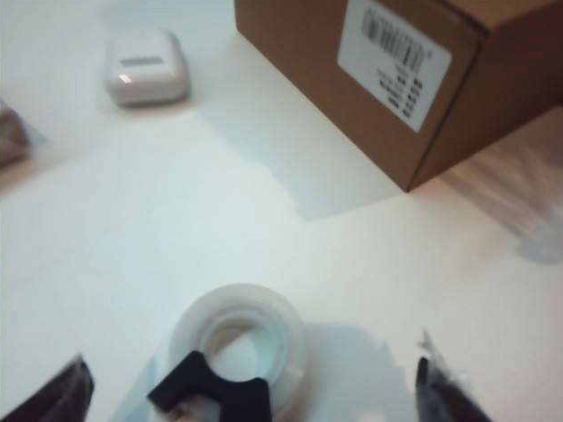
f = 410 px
**Question:** Find the depth of the dark cutter seen at column 216, row 394. In inches, please.
**Answer:** 5.1 in

**Question:** Note to self: check how much farther the spot at pixel column 430, row 188 is from the camera than the spot at pixel column 170, row 267. In inches, please.
**Answer:** 1.4 in

**Question:** How far is the spot at pixel column 304, row 313 to the dark cutter seen at column 216, row 394, in inches?
**Answer:** 1.9 in

**Question:** please estimate depth for the spot at pixel column 304, row 313
In inches, please.
**Answer:** 6.4 in

**Question:** For this image, determine the depth of the white table seen at column 176, row 228. In inches, please.
**Answer:** 7.2 in

